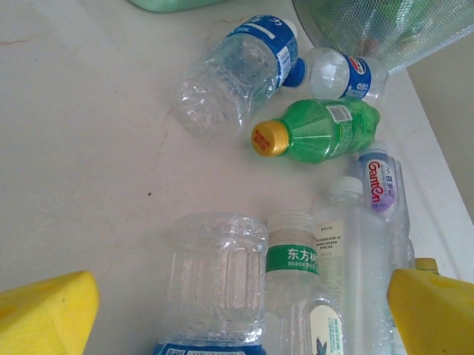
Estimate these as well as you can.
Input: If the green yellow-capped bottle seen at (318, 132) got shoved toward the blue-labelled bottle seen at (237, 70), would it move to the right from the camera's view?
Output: no
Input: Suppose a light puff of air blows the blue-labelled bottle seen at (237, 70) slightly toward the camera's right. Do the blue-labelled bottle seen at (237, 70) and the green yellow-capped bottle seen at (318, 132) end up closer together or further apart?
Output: closer together
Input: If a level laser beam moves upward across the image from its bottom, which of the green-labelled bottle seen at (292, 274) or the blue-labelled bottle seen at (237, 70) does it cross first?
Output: the green-labelled bottle
